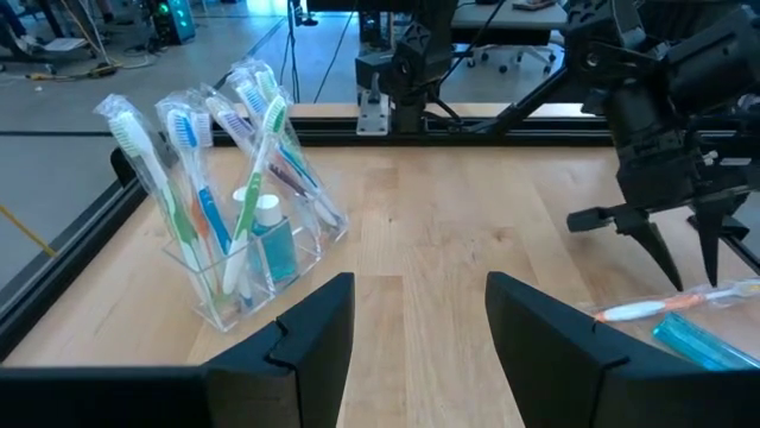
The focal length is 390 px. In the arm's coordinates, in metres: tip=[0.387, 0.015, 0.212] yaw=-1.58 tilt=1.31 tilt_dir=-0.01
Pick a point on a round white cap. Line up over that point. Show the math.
Round white cap: at (267, 206)
Where the gripper would land: below the picture
Offset right in the picture ≈ -0.115 m
Offset up in the picture ≈ 0.205 m
Picture right, in the arm's axes = (cos(yaw), sin(yaw)) = (cos(-1.58), sin(-1.58)) = (-0.009, -1.000)
Picture up, in the arm's axes = (-sin(yaw), cos(yaw)) = (1.000, -0.009)
Move = offset right × picture right + offset up × picture up = -0.115 × (-0.009, -1.000) + 0.205 × (1.000, -0.009) = (0.206, 0.113) m
Goal = tip + move = (0.387, 0.015) + (0.206, 0.113) = (0.593, 0.128) m
Length of the move = √(0.206² + 0.113²) = 0.235 m
Lined up before moving (within 0.02 m)? 0.235 ≥ 0.02, so no
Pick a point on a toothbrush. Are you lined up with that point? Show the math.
Toothbrush: at (278, 107)
Where the gripper would land: below the picture
Offset right in the picture ≈ -0.095 m
Offset up in the picture ≈ 0.226 m
Picture right, in the arm's axes = (cos(yaw), sin(yaw)) = (cos(-1.58), sin(-1.58)) = (-0.009, -1.000)
Picture up, in the arm's axes = (-sin(yaw), cos(yaw)) = (1.000, -0.009)
Move = offset right × picture right + offset up × picture up = -0.095 × (-0.009, -1.000) + 0.226 × (1.000, -0.009) = (0.227, 0.093) m
Goal = tip + move = (0.387, 0.015) + (0.227, 0.093) = (0.614, 0.108) m
Length of the move = √(0.227² + 0.093²) = 0.245 m
Lined up (within 0.02 m)? 0.245 ≥ 0.02, so no
